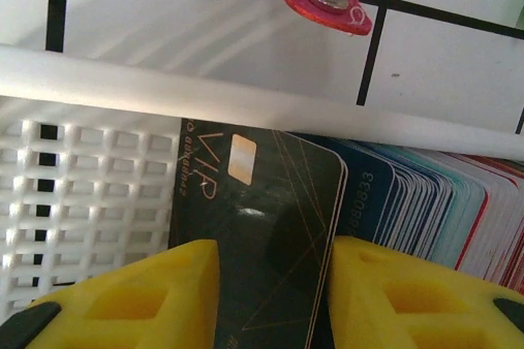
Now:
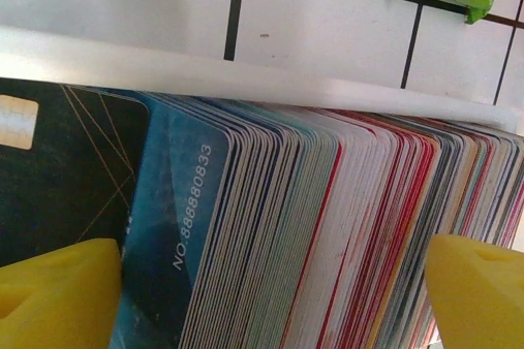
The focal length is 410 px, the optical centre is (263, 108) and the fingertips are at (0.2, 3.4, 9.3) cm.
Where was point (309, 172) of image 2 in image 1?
[457, 219]
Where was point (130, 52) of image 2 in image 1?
[320, 104]
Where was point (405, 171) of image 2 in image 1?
out of view
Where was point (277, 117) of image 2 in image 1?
[426, 163]
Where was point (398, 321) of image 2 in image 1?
out of view
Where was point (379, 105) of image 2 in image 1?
[513, 153]
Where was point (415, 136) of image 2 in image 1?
out of view
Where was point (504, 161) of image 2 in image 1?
out of view
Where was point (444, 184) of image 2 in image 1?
out of view
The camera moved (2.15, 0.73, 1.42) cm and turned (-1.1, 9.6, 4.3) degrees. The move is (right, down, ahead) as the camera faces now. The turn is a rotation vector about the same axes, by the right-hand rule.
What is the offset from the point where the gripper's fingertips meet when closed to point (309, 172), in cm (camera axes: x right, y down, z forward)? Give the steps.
Match in image 1: (457, 219)
Lens distortion: small
Corrected for the turn = (457, 219) rotated by (1.1, -9.6, -4.3) degrees = (385, 193)
Shift in x = 385 − 309 = 76 px
Pixels from centre = 385 − 263 = 122 px
Depth = (focal length × move right − pixels from centre × move ahead) / shift = (410 × 2.15 − 122 × 1.42) / 76 = (881.5 − 173.24) / 76 = 708.26 / 76 = 9.3 cm
Right of the camera = (x − centre x) × depth / focal length = (309 − 263) × 9.3 / 410 = 1.0 cm
Down from the camera = (y − centre y) × depth / focal length = (172 − 108) × 9.3 / 410 = 1.5 cm
Offset = (right, down, depth) − fingertips = (1.0, 1.5, 9.3) − (0.2, 3.4, 9.3) = (0.8, -1.9, 0.0) cm
Would closing now pinch that exact spot? maybe
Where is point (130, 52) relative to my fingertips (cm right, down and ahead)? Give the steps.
Match in image 1: (320, 104)
Lens distortion: small
Corrected for the turn = (320, 104) rotated by (1.1, -9.6, -4.3) degrees = (250, 95)
Shift in x = 250 − 130 = 120 px
Pixels from centre = 250 − 263 = -13 px
Depth = (focal length × move right − pixels from centre × move ahead) / shift = (410 × 2.15 − (-13) × 1.42) / 120 = (881.5 − (-18.46)) / 120 = 899.96 / 120 = 7.5 cm
Right of the camera = (x − centre x) × depth / focal length = (130 − 263) × 7.5 / 410 = -2.4 cm
Down from the camera = (y − centre y) × depth / focal length = (52 − 108) × 7.5 / 410 = -1.0 cm
Offset = (right, down, depth) − fingertips = (-2.4, -1.0, 7.5) − (0.2, 3.4, 9.3) = (-2.6, -4.4, -1.8) cm
Would closing now pinch that exact spot? no
